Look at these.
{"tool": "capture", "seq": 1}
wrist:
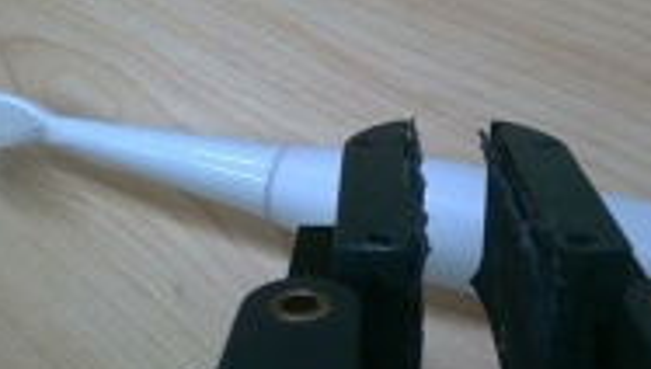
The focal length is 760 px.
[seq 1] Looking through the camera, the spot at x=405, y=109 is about 6.9 inches away.
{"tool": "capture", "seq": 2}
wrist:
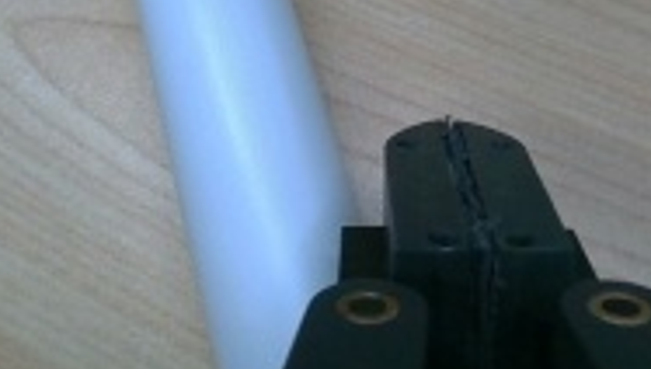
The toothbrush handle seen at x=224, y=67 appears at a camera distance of 4.8 inches.
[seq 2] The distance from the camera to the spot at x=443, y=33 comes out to 5.3 inches.
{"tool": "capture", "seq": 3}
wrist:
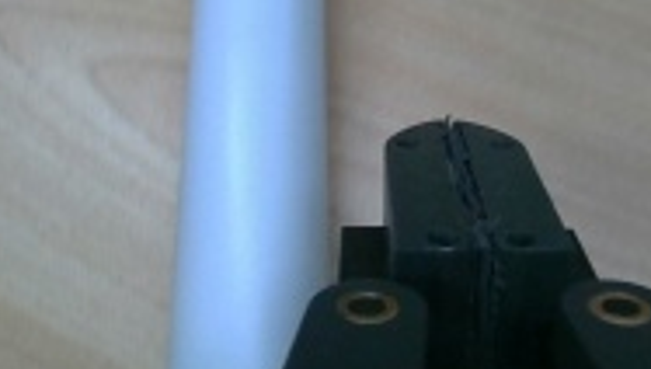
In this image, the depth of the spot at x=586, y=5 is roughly 6.0 inches.
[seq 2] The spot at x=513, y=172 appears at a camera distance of 3.5 inches.
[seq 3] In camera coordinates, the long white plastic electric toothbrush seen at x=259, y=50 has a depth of 5.5 inches.
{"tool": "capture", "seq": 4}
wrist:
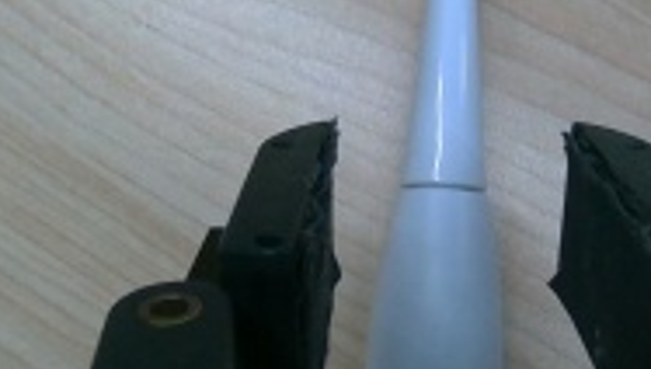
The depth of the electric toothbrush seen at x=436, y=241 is 5.3 inches.
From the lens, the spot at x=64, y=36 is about 6.4 inches away.
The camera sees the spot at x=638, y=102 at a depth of 5.7 inches.
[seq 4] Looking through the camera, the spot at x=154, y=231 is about 6.1 inches away.
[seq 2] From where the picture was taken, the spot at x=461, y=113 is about 5.1 inches away.
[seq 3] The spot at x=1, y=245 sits 5.8 inches from the camera.
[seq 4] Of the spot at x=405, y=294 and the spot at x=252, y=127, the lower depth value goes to the spot at x=405, y=294.
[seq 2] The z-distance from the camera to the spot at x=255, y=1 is 5.0 inches.
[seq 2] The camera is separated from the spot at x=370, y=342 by 2.6 inches.
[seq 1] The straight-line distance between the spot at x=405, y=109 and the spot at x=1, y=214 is 3.8 inches.
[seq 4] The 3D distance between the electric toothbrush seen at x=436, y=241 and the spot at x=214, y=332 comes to 2.8 inches.
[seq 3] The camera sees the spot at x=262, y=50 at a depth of 5.5 inches.
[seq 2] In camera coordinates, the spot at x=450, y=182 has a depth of 3.5 inches.
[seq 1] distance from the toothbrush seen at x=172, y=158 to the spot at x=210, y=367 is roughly 1.7 inches
